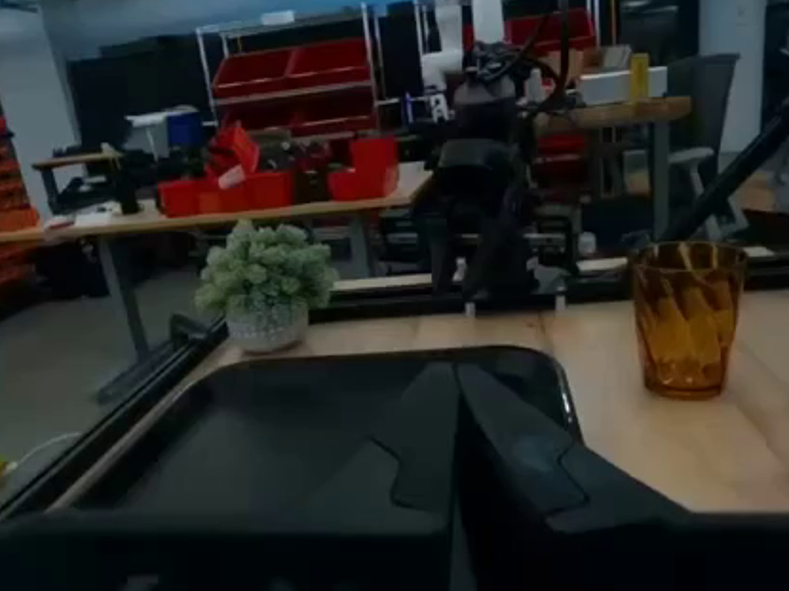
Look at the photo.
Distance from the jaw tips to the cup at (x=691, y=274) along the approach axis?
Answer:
34.3 cm.
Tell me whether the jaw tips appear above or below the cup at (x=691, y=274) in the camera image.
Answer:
Below.
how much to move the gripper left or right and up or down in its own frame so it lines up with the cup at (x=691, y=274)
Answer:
Right: 20.3 cm, down: 8.8 cm.
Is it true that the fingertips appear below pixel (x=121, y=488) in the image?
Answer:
No.
